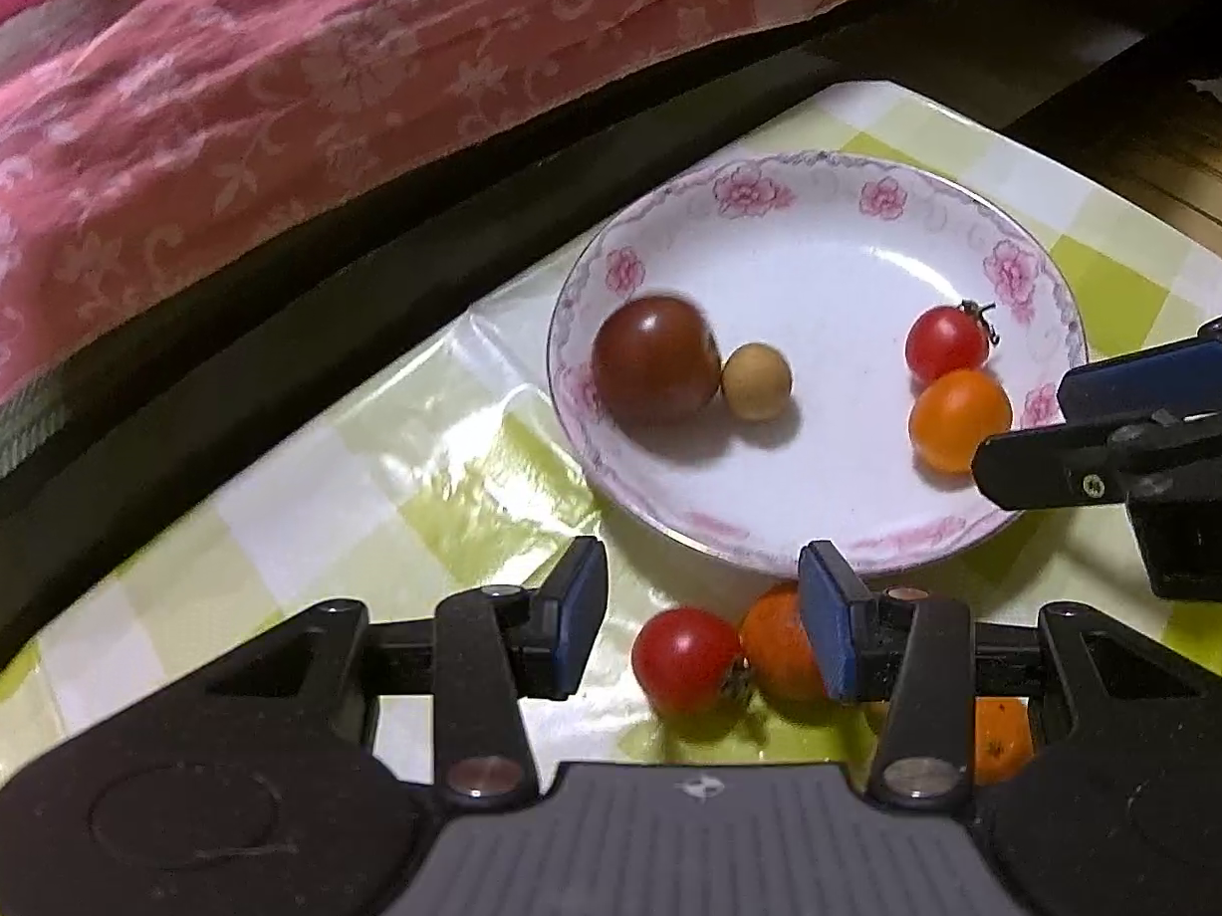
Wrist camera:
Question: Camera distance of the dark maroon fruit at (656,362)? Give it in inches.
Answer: roughly 9.0 inches

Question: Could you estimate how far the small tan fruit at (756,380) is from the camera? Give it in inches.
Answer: roughly 9.4 inches

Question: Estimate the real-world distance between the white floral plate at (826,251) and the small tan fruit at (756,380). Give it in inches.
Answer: roughly 3.4 inches

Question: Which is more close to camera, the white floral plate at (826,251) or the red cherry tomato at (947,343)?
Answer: the red cherry tomato

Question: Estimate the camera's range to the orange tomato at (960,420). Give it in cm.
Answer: roughly 21.9 centimetres

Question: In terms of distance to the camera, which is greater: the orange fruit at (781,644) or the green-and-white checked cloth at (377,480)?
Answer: the green-and-white checked cloth

